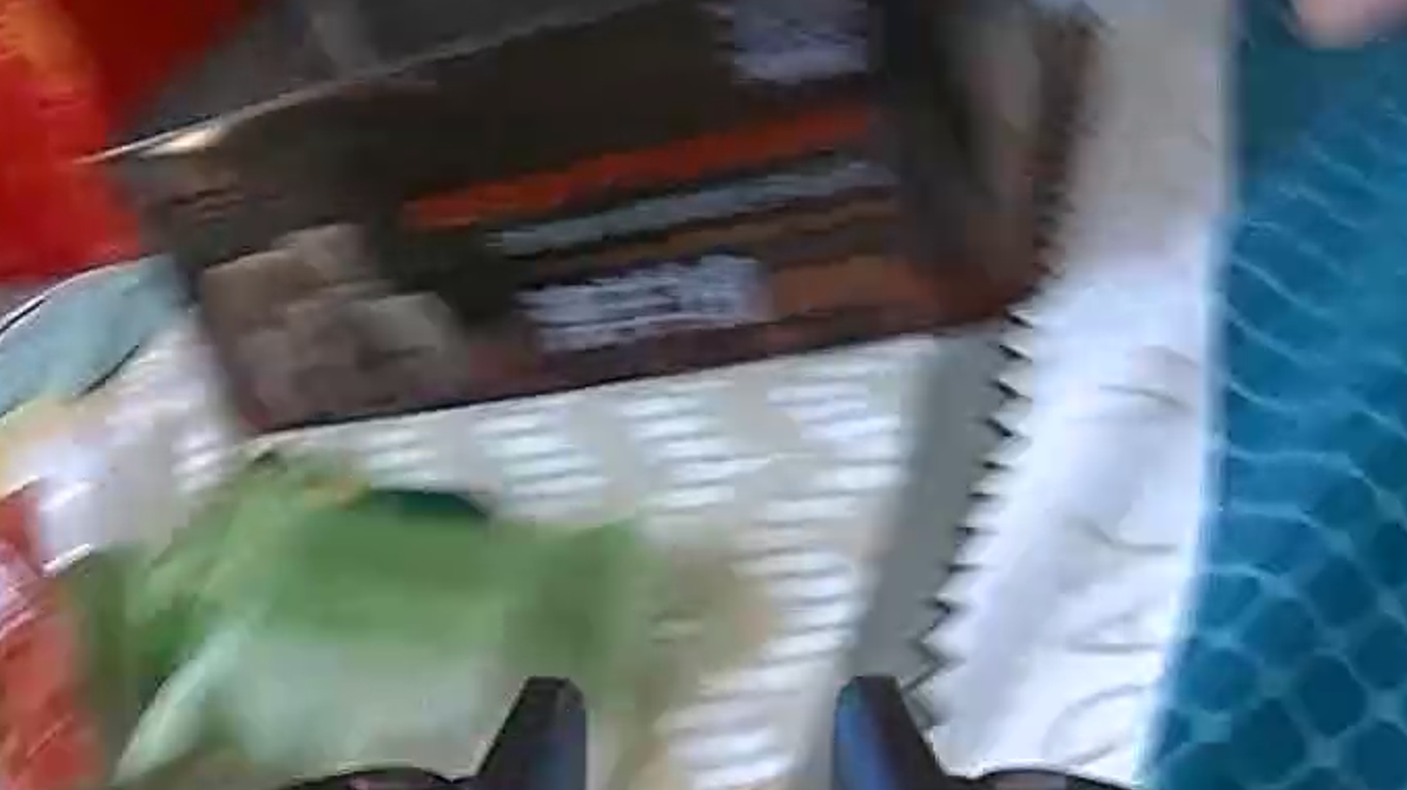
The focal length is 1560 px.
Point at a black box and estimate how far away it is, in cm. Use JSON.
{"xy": [739, 100], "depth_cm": 30.7}
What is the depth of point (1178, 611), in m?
0.213
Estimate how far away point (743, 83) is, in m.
0.305
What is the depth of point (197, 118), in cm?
34.5
